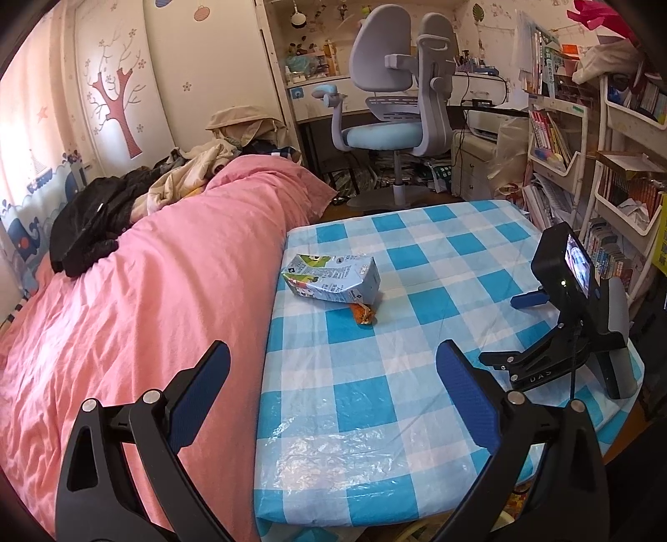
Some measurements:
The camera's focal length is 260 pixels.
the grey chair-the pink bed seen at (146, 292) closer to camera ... the pink bed
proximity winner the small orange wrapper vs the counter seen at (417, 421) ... the counter
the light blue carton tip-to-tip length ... 132 mm
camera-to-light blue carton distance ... 318 mm
